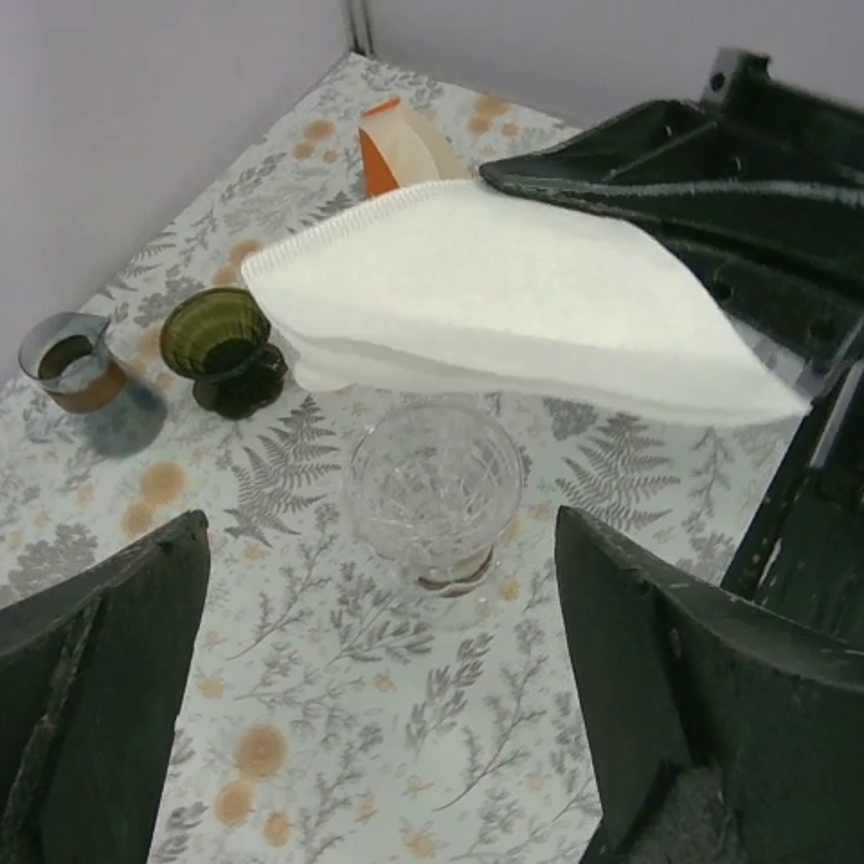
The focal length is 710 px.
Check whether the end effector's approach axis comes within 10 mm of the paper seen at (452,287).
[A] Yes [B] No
[B] No
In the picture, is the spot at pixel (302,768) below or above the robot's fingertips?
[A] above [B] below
[B] below
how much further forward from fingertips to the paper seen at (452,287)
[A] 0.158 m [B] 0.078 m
[B] 0.078 m
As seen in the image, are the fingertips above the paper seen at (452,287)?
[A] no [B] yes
[A] no
